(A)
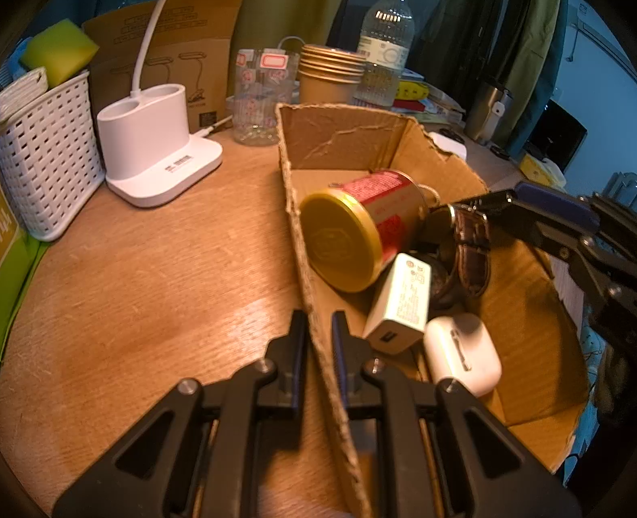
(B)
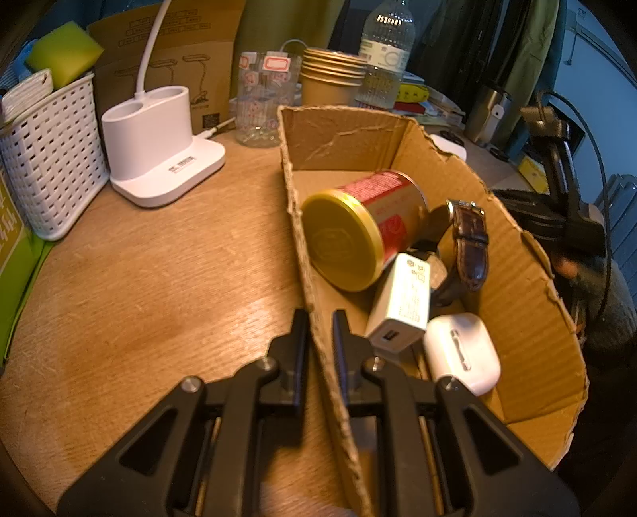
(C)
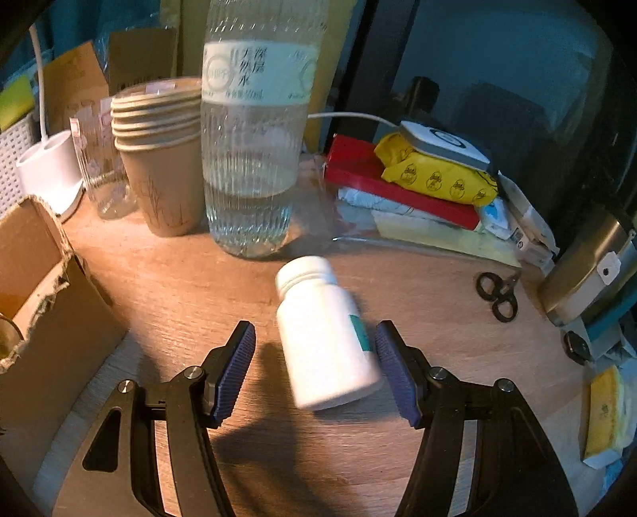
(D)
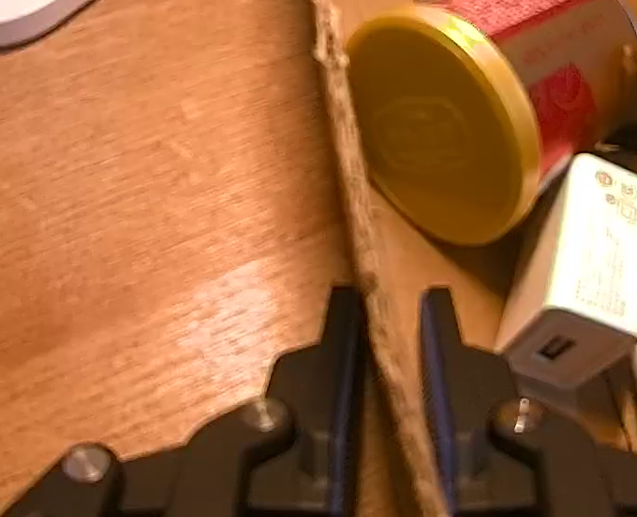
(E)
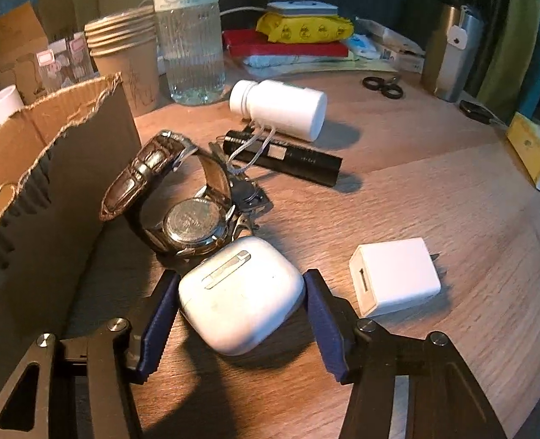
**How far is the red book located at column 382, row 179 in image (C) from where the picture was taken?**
Looks like 22.2 cm.

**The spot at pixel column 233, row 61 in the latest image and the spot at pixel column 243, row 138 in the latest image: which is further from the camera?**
The spot at pixel column 233, row 61 in the latest image, by depth.

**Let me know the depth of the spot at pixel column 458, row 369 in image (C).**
Somewhere near 14.0 cm.

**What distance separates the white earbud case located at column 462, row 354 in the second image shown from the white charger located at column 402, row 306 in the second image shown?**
4.7 cm or so.

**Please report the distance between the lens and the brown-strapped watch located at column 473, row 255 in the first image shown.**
Approximately 10.0 cm.

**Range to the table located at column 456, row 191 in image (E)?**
It's about 18.5 cm away.

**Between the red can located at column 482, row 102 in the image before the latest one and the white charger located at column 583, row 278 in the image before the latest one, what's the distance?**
The distance is about 3.9 cm.

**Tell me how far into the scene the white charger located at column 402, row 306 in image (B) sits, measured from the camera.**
10.4 cm, roughly.

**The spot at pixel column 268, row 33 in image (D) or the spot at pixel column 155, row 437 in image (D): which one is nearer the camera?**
The closer one is the spot at pixel column 155, row 437 in image (D).

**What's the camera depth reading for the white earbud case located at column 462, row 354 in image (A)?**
Around 10.6 cm.

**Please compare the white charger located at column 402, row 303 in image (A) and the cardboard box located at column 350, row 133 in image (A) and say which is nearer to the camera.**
It looks like the white charger is nearer.

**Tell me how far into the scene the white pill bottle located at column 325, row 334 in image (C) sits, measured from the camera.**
It's roughly 10.2 cm from the lens.

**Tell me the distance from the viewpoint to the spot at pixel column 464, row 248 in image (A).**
Estimated at 10.1 cm.

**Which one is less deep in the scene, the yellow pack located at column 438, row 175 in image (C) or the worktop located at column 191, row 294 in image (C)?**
It looks like the worktop is nearer.

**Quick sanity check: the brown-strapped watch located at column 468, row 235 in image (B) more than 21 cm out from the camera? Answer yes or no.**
no

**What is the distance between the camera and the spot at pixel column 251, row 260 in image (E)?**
Approximately 11.2 cm.

